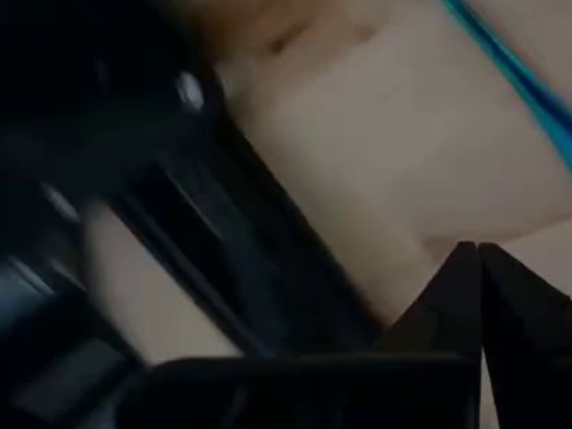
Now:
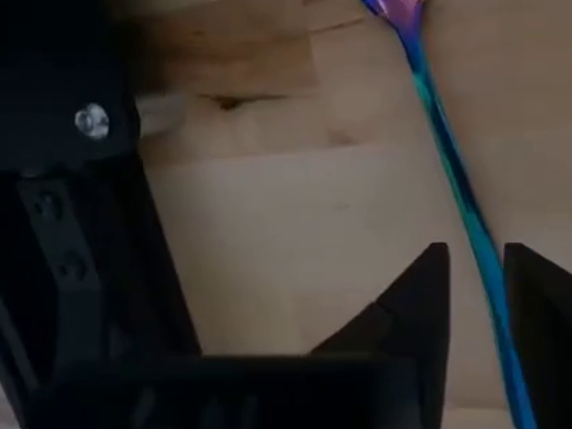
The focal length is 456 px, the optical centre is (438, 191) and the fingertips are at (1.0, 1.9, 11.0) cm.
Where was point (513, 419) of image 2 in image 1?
out of view
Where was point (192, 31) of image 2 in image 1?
[230, 5]
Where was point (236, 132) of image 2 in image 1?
[290, 67]
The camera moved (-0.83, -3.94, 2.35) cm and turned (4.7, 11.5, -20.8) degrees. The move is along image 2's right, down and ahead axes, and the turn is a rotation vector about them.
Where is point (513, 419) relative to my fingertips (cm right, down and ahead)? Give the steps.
In image 1: out of view, so can't triangulate
Depth ~ 16.0 cm
Right of the camera = (x - centre x) * depth / focal length = (513 - 438) * 16.0 / 456 = 2.6 cm
Down from the camera = (y - centre y) * depth / focal length = (419 - 191) * 16.0 / 456 = 8.0 cm
Offset = (right, down, depth) - fingertips = (2.6, 8.0, 16.0) - (1.0, 1.9, 11.0) = (1.6, 6.1, 5.0) cm
Between the fingers? no
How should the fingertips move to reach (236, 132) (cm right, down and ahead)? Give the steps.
In image 1: (290, 67)
Lens distortion: small
Without the rotation = (290, 67) rotated by (-4.7, -11.5, 20.8) degrees = (240, 34)
Shift in y = 34 - 132 = -98 px
Pixels from centre = 34 - 191 = -157 px
Depth = (focal length * move down - pixels from centre * move ahead) / shift = (456 * (-3.94) - (-157) * 2.35) / (-98) = (-1796.64 - (-368.95)) / (-98) = -1427.69 / (-98) = 14.6 cm
Right of the camera = (x - centre x) * depth / focal length = (236 - 438) * 14.6 / 456 = -6.5 cm
Down from the camera = (y - centre y) * depth / focal length = (132 - 191) * 14.6 / 456 = -1.9 cm
Offset = (right, down, depth) - fingertips = (-6.5, -1.9, 14.6) - (1.0, 1.9, 11.0) = (-7.5, -3.8, 3.6) cm
Between the fingers? no
